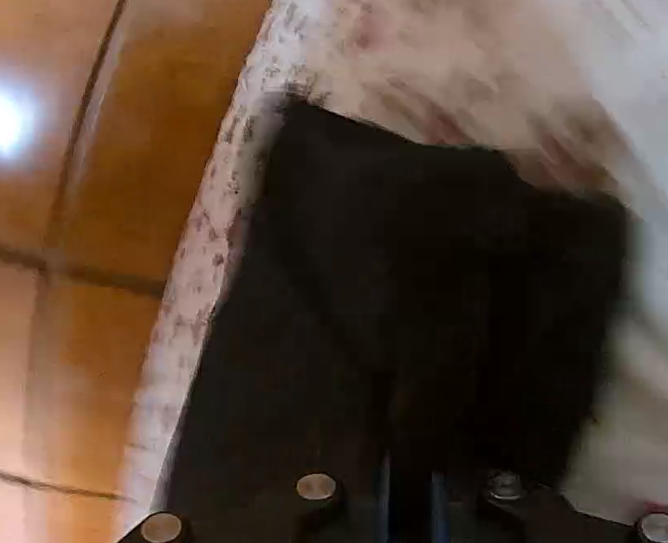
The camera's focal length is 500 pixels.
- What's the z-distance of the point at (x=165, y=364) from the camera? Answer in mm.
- 445 millimetres
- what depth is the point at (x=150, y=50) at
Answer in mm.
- 490 millimetres
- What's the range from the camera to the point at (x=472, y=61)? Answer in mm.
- 140 millimetres
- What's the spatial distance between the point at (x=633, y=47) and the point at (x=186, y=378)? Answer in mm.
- 364 millimetres
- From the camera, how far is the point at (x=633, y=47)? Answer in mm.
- 86 millimetres
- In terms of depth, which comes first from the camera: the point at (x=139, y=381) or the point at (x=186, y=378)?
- the point at (x=186, y=378)
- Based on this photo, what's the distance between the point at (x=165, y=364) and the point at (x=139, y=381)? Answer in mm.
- 238 millimetres
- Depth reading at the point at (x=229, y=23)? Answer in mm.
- 508 millimetres
